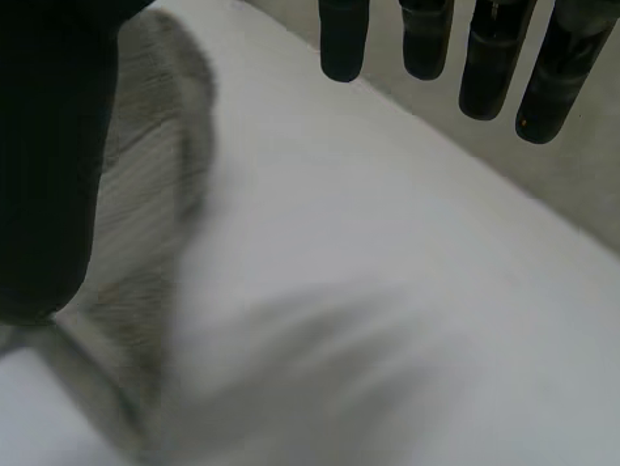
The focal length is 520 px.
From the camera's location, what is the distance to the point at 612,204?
575 mm

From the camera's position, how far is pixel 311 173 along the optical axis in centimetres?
42.8

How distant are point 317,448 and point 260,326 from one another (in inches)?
2.81

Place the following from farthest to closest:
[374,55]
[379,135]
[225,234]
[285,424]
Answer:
[374,55], [379,135], [225,234], [285,424]

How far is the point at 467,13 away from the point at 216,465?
632 mm

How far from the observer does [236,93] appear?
0.505 metres

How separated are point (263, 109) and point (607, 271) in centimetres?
39.2

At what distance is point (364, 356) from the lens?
0.934 ft

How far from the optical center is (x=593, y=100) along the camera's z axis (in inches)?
22.61

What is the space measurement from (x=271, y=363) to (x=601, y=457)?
20.6 centimetres

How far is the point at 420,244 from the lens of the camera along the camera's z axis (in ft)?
1.352

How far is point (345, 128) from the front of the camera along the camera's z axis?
1.817 ft

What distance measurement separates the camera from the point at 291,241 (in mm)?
340

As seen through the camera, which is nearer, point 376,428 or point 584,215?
point 376,428

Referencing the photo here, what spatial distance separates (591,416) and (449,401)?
0.367 feet

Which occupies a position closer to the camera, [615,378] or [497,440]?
[497,440]

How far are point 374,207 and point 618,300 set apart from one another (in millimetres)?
260

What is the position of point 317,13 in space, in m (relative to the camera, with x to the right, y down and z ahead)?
(0.012, -0.342, 0.820)

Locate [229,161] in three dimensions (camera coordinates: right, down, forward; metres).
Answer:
(-0.060, -0.053, 0.388)

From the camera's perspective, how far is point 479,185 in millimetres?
590

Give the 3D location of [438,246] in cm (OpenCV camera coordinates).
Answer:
(10.6, 1.2, 42.3)

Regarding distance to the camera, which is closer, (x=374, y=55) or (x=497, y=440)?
(x=497, y=440)

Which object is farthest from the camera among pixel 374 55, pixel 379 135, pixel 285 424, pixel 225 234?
pixel 374 55
